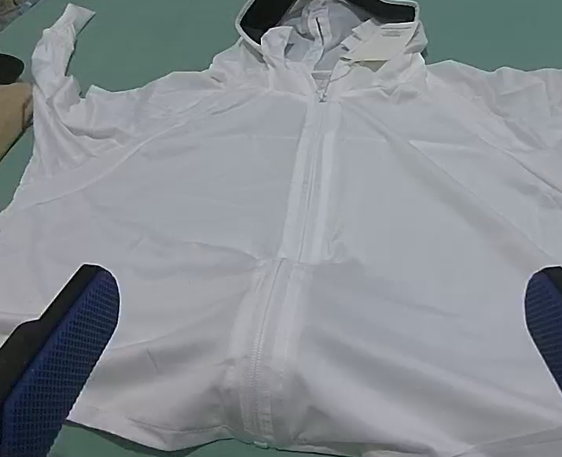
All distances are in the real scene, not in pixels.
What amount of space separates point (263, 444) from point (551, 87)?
42.5 centimetres

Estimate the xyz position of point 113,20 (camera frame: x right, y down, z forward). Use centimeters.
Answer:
(-29.5, -34.3, 74.0)

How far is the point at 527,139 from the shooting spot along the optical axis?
1.290 ft

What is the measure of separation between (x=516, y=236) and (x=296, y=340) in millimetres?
189

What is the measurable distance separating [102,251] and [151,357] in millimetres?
147

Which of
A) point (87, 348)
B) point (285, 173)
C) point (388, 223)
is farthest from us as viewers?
point (285, 173)

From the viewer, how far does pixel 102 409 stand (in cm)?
29.4

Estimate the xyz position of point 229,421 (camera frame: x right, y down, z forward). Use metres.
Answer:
(-0.031, 0.114, 0.268)

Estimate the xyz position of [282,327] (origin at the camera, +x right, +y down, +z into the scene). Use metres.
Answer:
(0.000, 0.056, 0.267)

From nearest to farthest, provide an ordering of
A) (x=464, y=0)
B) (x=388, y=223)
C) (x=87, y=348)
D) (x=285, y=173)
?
(x=87, y=348)
(x=388, y=223)
(x=285, y=173)
(x=464, y=0)

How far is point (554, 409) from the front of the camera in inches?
9.01

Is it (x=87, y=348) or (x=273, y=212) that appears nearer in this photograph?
(x=87, y=348)

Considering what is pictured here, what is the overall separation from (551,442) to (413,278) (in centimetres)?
15.3

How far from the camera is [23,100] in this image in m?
0.560

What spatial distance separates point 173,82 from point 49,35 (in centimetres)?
33.6

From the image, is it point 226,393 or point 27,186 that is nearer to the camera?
point 226,393

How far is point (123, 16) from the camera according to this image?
738mm

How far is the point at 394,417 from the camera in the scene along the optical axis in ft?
0.794

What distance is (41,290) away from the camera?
383 millimetres

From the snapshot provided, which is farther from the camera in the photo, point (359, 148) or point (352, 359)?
point (359, 148)

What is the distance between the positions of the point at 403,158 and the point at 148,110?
0.293 meters

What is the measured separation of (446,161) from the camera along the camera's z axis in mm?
394

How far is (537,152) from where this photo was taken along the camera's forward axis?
1.240 ft
